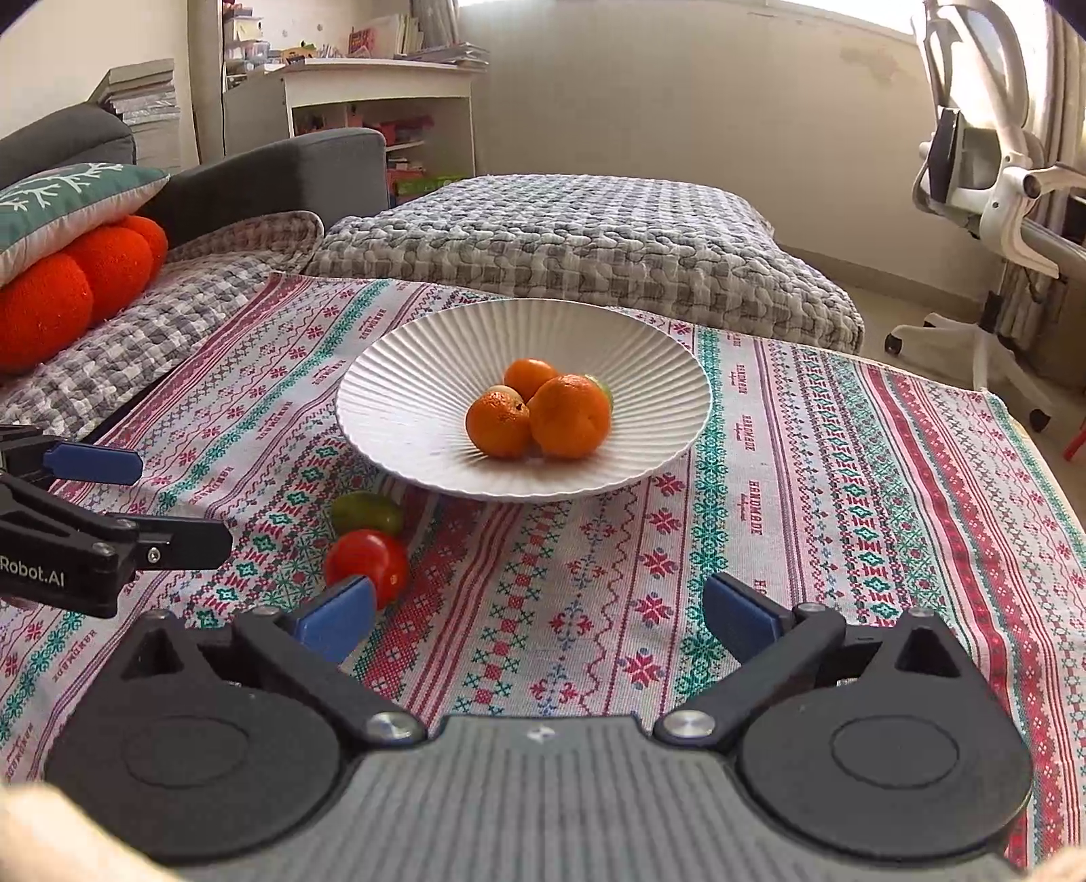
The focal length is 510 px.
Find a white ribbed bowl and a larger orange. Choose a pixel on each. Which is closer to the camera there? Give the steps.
White ribbed bowl: pixel (405, 396), depth: about 29.2 cm
Larger orange: pixel (571, 408), depth: about 23.8 cm
Compare the depths: 23.8 < 29.2
Closer to the camera: larger orange
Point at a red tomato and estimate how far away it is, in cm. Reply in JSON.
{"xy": [375, 555], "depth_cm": 19.6}
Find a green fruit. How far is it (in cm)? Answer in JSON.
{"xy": [360, 509], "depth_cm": 22.3}
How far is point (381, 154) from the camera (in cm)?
61.2
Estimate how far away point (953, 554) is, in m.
0.210
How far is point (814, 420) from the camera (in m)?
0.314
